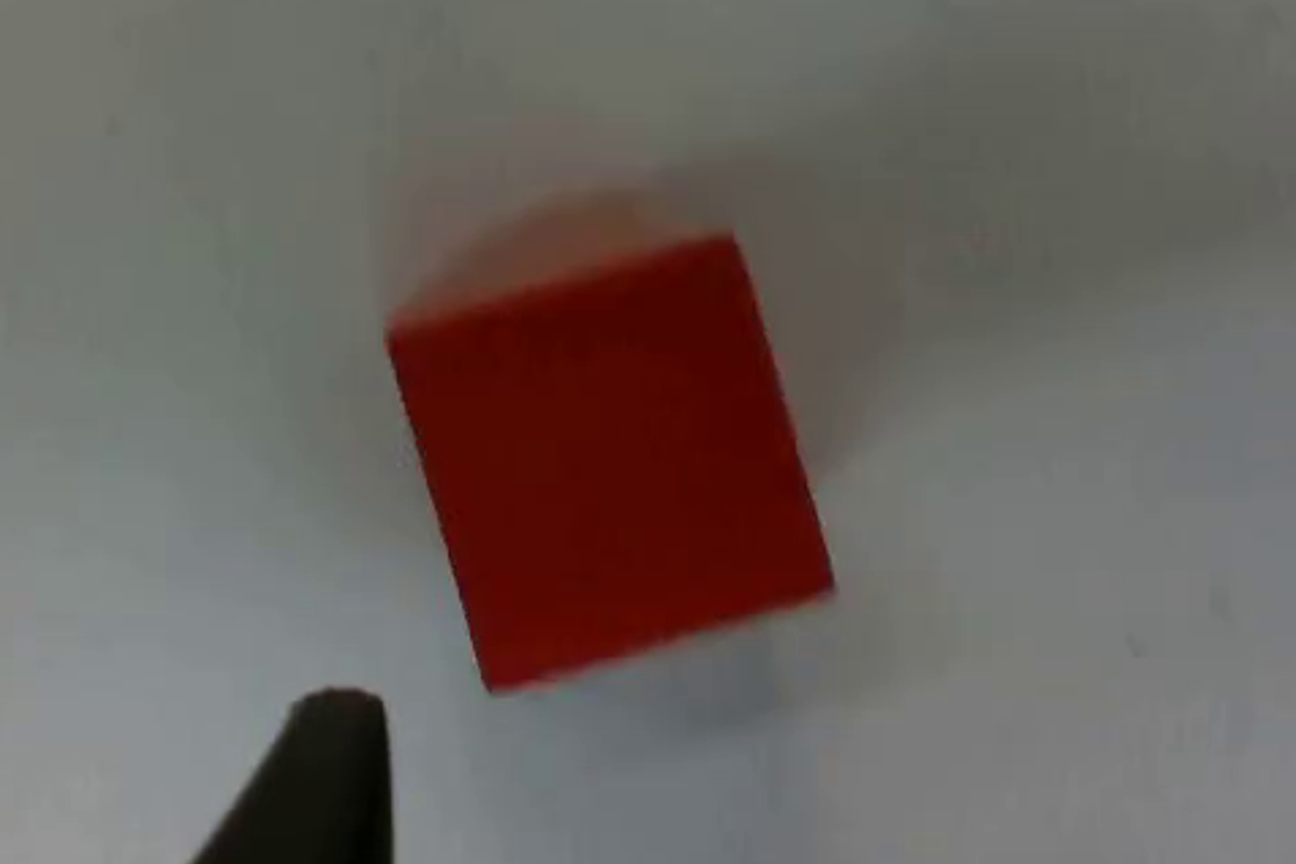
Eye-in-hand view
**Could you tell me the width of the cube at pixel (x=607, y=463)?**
4.5 centimetres

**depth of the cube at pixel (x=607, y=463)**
20.4 centimetres

